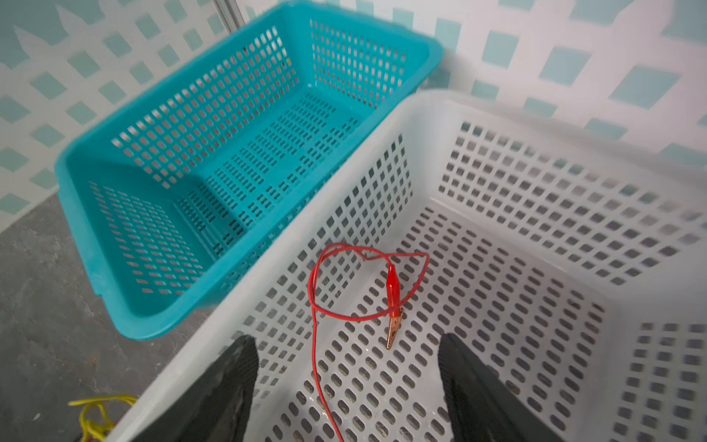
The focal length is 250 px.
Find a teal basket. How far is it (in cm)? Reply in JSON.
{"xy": [187, 180], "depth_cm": 35.1}
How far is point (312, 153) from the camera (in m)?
0.345
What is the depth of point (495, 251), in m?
0.242
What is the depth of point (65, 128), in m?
0.437
